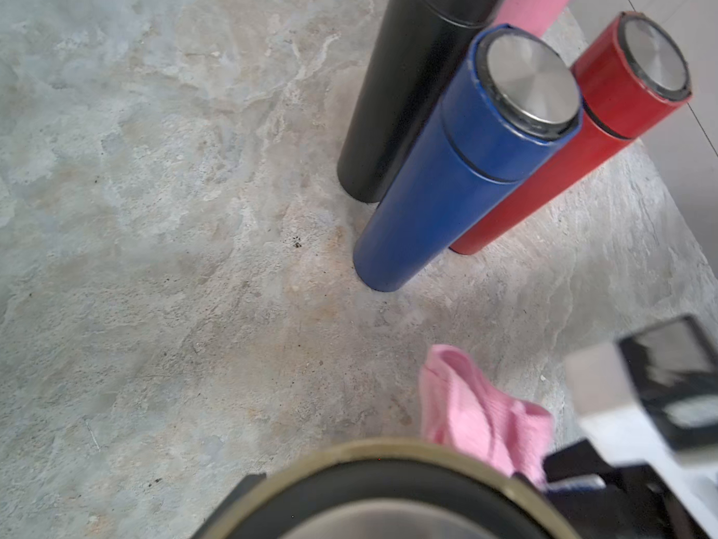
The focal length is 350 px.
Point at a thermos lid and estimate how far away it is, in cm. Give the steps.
Location: (529, 83)
Edges: (488, 36), (568, 129)
Size in pixels = √((568 − 488)² + (129 − 36)²) = 123 px
Actual size ≈ 5.5 cm
Distance from the camera = focal length × actual size / size in pixels = 350 × 5.5 / 123 = 15.7 cm
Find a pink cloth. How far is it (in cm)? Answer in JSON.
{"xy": [490, 425], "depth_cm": 17.3}
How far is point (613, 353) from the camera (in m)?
0.128
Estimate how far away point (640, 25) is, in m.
0.209
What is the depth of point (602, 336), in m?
0.431
